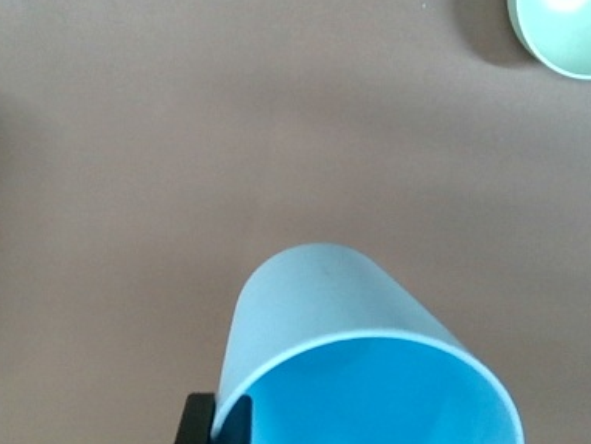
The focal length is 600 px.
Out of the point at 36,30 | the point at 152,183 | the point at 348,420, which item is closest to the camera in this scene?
the point at 348,420

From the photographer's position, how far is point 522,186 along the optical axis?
1.807ft

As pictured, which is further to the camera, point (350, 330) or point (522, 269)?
point (522, 269)

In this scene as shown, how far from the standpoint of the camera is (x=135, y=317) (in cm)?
54.3

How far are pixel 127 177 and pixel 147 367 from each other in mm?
188

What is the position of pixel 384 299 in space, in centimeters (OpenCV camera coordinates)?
(2.3, 2.0, 15.9)

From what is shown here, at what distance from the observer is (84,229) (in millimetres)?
508

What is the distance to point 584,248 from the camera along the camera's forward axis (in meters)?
0.582

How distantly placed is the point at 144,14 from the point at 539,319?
18.14 inches

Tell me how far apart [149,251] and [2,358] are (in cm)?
17.6

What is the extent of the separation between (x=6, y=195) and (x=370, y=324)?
44.0cm

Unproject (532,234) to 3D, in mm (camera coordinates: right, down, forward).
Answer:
(219, 11, 569)

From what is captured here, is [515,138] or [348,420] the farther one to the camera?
[515,138]

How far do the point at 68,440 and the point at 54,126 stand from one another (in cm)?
31.4

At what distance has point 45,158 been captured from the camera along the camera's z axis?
0.483 meters

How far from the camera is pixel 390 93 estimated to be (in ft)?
1.657

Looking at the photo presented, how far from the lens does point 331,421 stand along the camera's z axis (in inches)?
8.31

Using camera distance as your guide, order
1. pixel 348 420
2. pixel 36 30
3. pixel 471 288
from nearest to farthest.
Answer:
1. pixel 348 420
2. pixel 36 30
3. pixel 471 288

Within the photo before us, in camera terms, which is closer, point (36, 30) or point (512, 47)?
point (36, 30)

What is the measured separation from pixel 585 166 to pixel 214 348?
377 mm

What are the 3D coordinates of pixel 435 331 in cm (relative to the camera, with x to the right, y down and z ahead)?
(3.2, 2.5, 14.0)

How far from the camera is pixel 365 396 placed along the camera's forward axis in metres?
0.215

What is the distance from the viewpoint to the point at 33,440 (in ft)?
1.880
